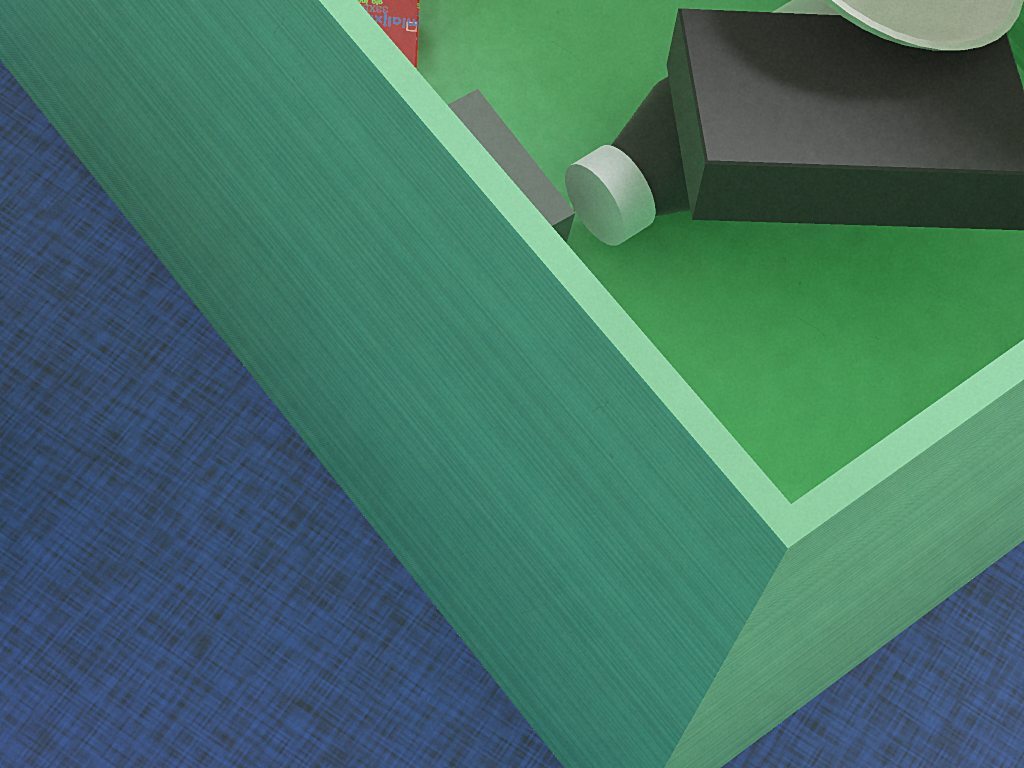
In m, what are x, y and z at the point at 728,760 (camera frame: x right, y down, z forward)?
(0.065, 0.114, 0.777)

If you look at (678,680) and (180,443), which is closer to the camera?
(678,680)

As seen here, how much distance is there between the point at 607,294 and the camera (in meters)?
0.592

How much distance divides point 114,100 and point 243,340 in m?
0.084

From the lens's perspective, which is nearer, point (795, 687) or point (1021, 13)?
point (795, 687)

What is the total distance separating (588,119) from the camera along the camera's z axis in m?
0.874

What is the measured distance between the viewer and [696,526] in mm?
602

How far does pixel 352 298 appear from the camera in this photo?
70.7 centimetres

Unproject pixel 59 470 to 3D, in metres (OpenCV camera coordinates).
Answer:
(-0.140, 0.027, 0.794)

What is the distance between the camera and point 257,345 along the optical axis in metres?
0.797

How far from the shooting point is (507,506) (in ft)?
2.280

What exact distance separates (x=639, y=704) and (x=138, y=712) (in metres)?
0.161

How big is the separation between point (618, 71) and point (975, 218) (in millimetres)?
151

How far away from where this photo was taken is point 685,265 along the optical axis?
0.853m

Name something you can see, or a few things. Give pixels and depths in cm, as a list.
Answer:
- box (843, 124): 78.6 cm

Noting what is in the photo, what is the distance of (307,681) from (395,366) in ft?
0.388

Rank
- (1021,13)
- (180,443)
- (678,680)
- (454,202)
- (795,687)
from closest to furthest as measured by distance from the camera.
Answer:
1. (454,202)
2. (678,680)
3. (795,687)
4. (180,443)
5. (1021,13)

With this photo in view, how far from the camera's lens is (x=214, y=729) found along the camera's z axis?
0.763 meters
